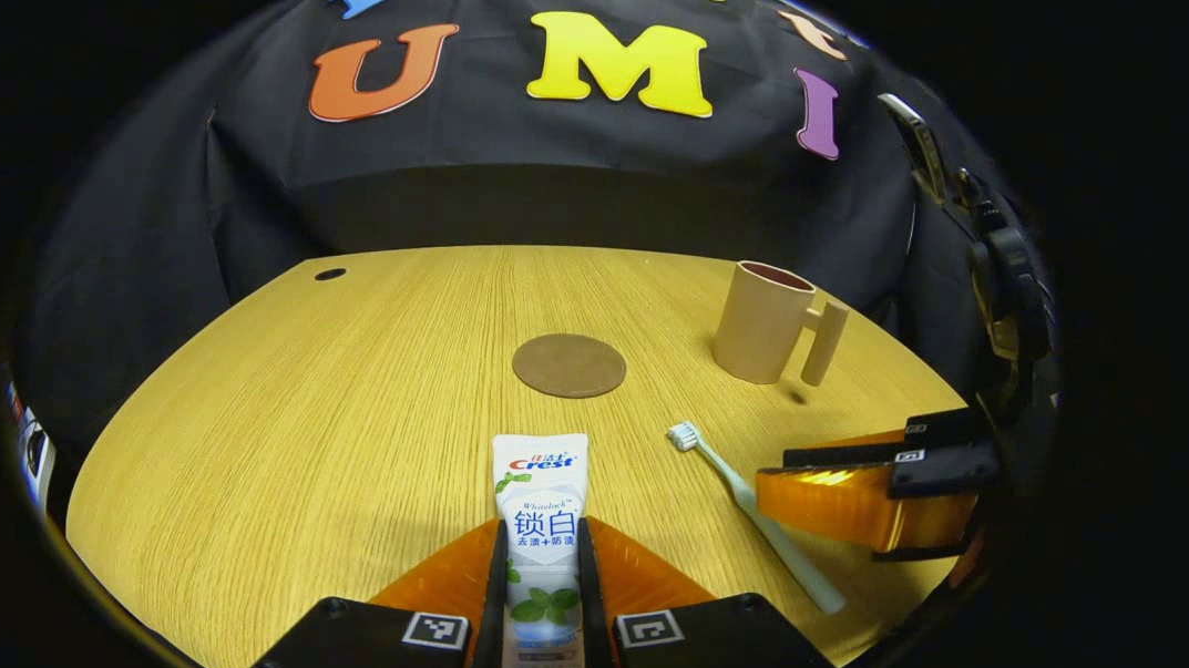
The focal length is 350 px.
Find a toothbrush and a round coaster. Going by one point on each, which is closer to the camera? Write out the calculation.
Toothbrush: at (685, 434), depth ≈ 20.9 cm
Round coaster: at (566, 365), depth ≈ 27.2 cm
Compare the depths: 20.9 < 27.2
Answer: toothbrush
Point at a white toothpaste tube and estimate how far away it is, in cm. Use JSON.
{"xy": [542, 462], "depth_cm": 15.1}
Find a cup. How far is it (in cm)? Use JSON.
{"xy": [768, 312], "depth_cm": 22.7}
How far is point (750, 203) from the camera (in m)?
0.538
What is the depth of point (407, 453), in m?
0.189
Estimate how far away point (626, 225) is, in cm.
56.5
